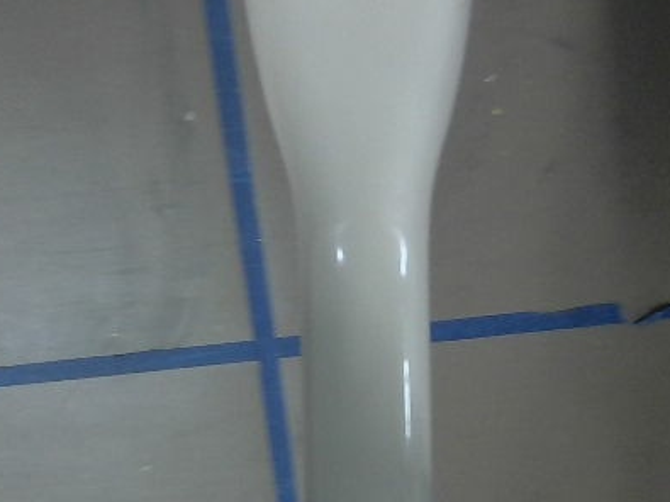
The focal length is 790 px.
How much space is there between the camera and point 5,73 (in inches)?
12.16

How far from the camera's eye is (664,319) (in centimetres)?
34.2

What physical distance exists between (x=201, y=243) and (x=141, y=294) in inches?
1.40

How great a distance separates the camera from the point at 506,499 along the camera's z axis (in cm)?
37.0

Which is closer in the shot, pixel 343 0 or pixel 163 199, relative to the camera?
pixel 343 0

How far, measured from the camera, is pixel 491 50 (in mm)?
307

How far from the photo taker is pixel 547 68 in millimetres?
309

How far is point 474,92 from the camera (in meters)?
0.312

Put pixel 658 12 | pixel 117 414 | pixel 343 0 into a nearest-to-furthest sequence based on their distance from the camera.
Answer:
1. pixel 343 0
2. pixel 658 12
3. pixel 117 414

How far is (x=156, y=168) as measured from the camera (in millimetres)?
321

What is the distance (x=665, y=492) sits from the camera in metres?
0.369

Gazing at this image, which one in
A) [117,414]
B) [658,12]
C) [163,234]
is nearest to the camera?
[658,12]

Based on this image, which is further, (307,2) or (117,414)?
(117,414)

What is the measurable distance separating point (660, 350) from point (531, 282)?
0.217 ft

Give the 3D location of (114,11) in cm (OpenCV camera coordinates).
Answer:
(-8.5, -9.2, 30.2)

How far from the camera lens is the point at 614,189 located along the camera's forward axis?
0.324 meters

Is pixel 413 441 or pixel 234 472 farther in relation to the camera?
pixel 234 472

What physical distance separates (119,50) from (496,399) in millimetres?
218

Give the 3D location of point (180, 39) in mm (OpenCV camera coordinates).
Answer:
(-60, -82, 305)

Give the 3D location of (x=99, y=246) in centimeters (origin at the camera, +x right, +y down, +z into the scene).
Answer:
(-10.0, -0.2, 33.1)

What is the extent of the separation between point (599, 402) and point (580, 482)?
0.138ft

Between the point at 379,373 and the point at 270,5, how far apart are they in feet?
0.213

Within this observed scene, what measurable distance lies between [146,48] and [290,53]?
190 millimetres
